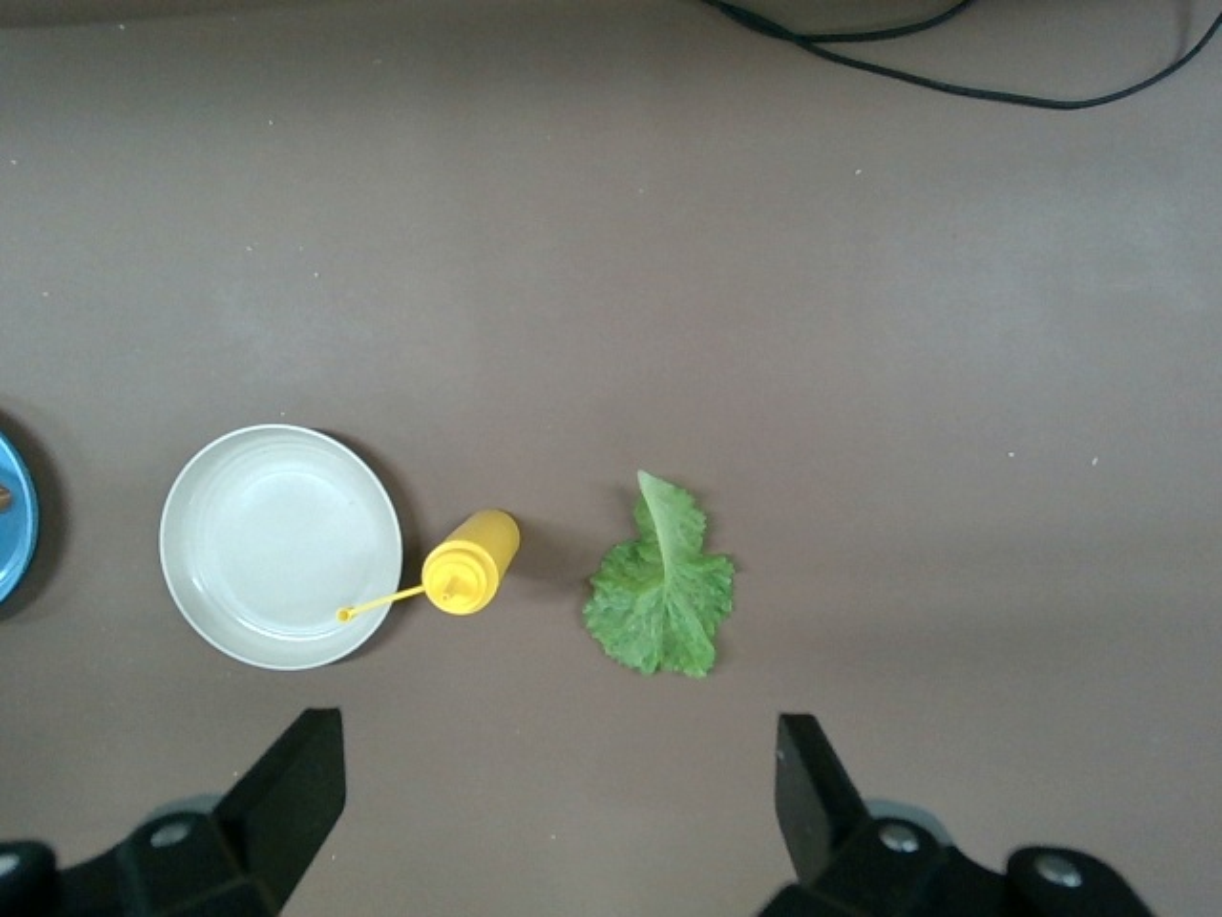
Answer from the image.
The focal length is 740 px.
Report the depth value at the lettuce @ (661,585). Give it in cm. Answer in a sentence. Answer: The lettuce @ (661,585) lies at roughly 57.7 centimeters from the camera.
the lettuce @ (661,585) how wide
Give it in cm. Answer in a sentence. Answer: From the image, the width of the lettuce @ (661,585) is estimated at 10.9 centimeters.
